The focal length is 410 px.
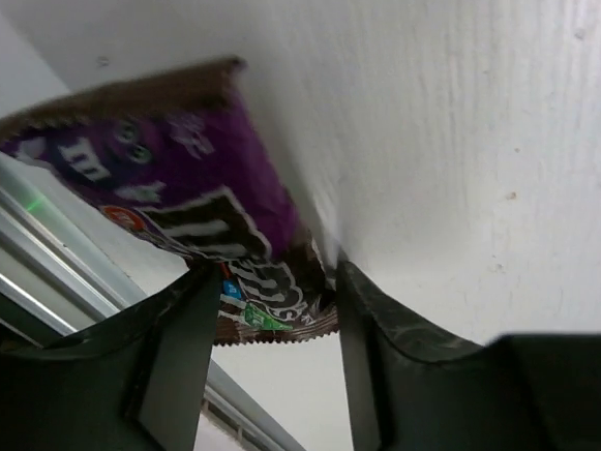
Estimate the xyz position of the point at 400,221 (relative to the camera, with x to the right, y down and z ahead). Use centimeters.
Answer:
(3.2, -0.1, 13.2)

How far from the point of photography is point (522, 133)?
4.31 inches

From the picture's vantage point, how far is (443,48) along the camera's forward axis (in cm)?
9.4

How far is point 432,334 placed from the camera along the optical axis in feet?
0.26

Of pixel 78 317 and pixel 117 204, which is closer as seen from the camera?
pixel 117 204

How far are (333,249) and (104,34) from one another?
0.09 metres

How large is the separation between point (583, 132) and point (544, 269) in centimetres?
5.7

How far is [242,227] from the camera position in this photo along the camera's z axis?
4.42 inches

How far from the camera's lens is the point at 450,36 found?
9.2 centimetres

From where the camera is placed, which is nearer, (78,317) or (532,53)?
(532,53)

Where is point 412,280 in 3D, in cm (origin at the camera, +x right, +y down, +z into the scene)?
(4.2, 2.1, 15.3)

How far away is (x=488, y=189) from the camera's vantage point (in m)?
0.12

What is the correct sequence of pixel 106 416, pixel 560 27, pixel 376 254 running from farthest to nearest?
pixel 376 254
pixel 560 27
pixel 106 416

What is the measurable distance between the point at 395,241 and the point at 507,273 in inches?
1.83

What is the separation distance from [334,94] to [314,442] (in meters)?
0.25

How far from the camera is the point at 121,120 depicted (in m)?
0.09

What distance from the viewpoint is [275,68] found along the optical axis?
9.8 cm

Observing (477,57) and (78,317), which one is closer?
(477,57)

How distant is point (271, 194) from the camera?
0.362ft

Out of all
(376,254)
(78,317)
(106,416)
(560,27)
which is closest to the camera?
(106,416)

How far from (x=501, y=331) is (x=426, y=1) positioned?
5.61 inches

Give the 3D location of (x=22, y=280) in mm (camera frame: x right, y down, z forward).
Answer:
(-120, 24, 171)

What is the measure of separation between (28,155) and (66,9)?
0.04 metres
